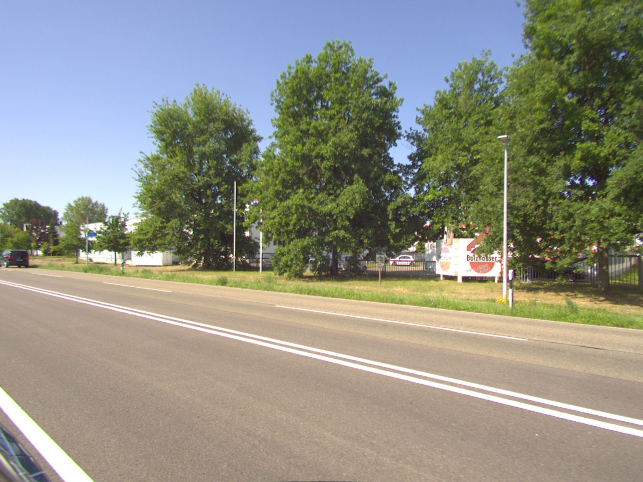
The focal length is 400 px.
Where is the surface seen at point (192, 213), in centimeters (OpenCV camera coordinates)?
(-1066, -222, 3315)

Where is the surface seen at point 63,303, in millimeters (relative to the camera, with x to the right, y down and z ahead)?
(-6971, 1628, 10842)

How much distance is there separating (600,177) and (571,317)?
386 inches

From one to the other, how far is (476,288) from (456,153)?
7.46 metres

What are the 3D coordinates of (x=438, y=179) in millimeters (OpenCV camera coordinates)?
(6980, -3593, 23929)

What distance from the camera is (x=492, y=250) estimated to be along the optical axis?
1780 centimetres

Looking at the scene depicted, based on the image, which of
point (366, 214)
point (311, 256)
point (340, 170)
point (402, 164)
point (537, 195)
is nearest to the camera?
point (537, 195)

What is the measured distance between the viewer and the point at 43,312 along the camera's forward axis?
9.36 meters

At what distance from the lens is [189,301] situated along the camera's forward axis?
11740 mm

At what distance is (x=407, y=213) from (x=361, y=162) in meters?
4.10

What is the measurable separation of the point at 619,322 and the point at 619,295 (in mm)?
8785

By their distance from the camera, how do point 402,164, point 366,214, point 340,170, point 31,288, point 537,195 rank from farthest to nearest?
point 402,164, point 340,170, point 366,214, point 31,288, point 537,195

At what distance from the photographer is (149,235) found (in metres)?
31.3

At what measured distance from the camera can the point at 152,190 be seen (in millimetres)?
30331

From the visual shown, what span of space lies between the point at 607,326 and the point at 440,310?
3.67 metres

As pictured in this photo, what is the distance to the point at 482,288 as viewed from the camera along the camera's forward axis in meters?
19.0

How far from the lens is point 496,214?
17.4 m

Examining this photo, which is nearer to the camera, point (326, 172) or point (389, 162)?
point (326, 172)

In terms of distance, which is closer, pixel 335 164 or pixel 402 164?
pixel 335 164

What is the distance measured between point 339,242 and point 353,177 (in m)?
4.69

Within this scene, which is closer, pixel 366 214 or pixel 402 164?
pixel 366 214

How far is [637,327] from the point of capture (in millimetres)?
8330

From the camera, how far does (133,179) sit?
106ft
